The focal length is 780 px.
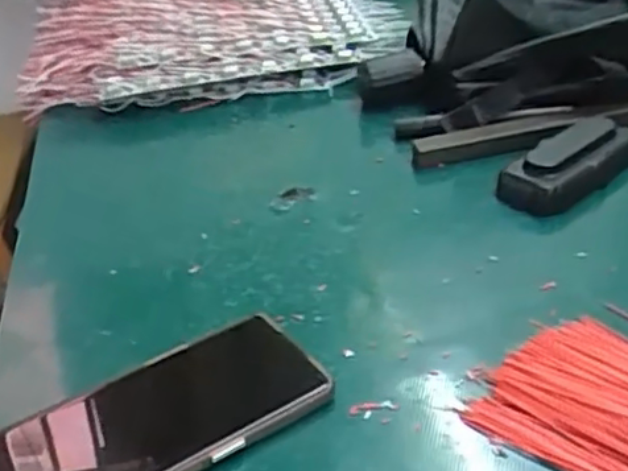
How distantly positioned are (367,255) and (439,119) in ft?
0.529

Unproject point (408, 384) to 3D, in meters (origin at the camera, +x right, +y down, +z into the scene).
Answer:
(0.047, 0.074, 0.385)

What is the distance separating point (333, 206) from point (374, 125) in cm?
12.5

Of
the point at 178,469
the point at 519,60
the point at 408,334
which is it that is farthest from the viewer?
the point at 519,60

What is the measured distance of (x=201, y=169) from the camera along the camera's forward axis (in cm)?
63.6

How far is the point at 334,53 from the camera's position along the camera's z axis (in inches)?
27.66

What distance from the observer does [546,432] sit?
13.70 inches

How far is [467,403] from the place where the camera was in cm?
37.2

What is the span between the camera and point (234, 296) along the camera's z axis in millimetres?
462

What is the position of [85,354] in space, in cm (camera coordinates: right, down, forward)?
(-13.0, 6.7, 43.4)

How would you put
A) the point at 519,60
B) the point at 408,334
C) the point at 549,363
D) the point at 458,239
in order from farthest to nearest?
the point at 519,60 → the point at 458,239 → the point at 408,334 → the point at 549,363

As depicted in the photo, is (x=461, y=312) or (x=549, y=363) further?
(x=461, y=312)

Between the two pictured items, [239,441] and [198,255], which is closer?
[239,441]

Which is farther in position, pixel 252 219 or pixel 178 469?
pixel 252 219

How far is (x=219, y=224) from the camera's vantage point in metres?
0.536

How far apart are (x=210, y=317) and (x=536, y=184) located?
22.3 cm

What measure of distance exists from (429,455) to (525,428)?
4.5cm

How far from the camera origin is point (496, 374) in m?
0.378

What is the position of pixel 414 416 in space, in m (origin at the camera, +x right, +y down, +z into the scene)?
(0.048, 0.086, 0.369)

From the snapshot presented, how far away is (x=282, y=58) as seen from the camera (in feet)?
2.288

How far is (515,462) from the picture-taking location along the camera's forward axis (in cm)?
34.3

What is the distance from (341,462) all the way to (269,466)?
0.108 ft

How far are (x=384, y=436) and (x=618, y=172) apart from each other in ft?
0.886
